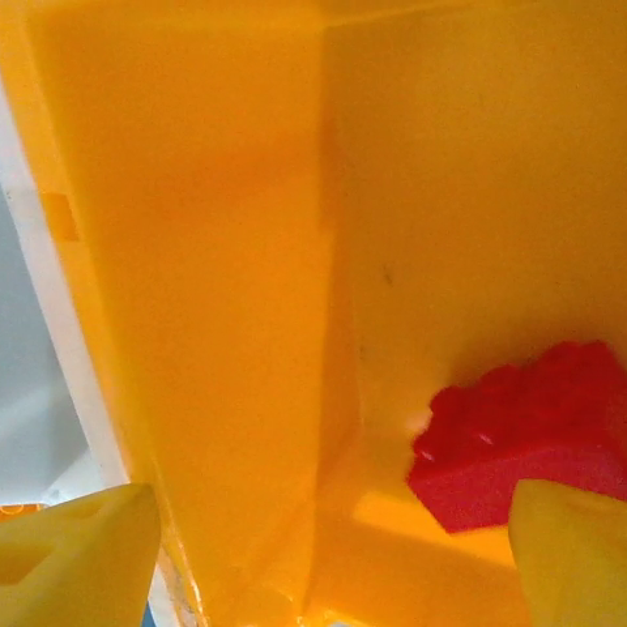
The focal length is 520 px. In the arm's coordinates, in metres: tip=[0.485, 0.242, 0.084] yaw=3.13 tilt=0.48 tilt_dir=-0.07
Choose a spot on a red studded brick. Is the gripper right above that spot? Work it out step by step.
Red studded brick: at (527, 438)
Going straight down, the gripper lands at: (435, 357)
Gap right in the picture ≈ 0.028 m
Gap up in the picture ≈ 0.002 m
Picture right, in the arm's axes = (cos(yaw), sin(yaw)) = (cos(3.13), sin(3.13)) = (-1.000, 0.012)
Picture up, in the arm's axes = (-sin(yaw), cos(yaw)) = (-0.012, -1.000)
Move = gap right × picture right + gap up × picture up = 0.028 × (-1.000, 0.012) + 0.002 × (-0.012, -1.000) = (-0.028, -0.002) m
Goal = tip + move = (0.485, 0.242) + (-0.028, -0.002) = (0.457, 0.240) m
Distance to move = √((-0.028)² + (-0.002)²) = 0.028 m
Lined up (within 0.02 m)? 0.028 ≥ 0.02, so no
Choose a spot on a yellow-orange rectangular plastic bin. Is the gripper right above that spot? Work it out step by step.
Yellow-orange rectangular plastic bin: at (214, 261)
Going straight down, the gripper lands at: (435, 357)
Gap right in the picture ≈ -0.031 m
Gap up in the picture ≈ 0.039 m
Picture right, in the arm's axes = (cos(yaw), sin(yaw)) = (cos(3.13), sin(3.13)) = (-1.000, 0.012)
Picture up, in the arm's axes = (-sin(yaw), cos(yaw)) = (-0.012, -1.000)
Move = gap right × picture right + gap up × picture up = -0.031 × (-1.000, 0.012) + 0.039 × (-0.012, -1.000) = (0.031, -0.039) m
Goal = tip + move = (0.485, 0.242) + (0.031, -0.039) = (0.516, 0.203) m
Distance to move = √(0.031² + (-0.039)²) = 0.050 m
Lined up (within 0.02 m)? 0.050 ≥ 0.02, so no
